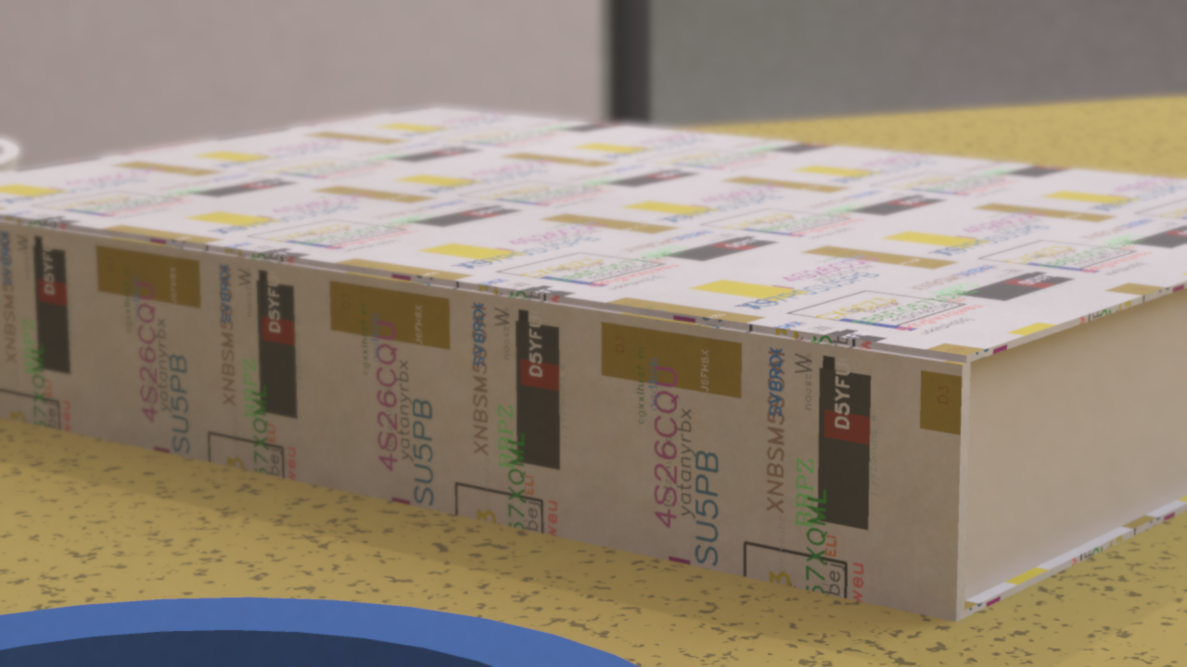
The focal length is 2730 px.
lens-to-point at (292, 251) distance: 40.9 cm.
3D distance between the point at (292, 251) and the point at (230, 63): 291.5 cm.
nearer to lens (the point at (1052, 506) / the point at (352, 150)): The point at (1052, 506).
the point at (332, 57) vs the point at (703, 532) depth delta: 288.7 cm.
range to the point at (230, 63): 328.0 cm.
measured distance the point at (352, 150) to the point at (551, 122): 5.4 cm.
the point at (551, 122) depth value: 55.2 cm.
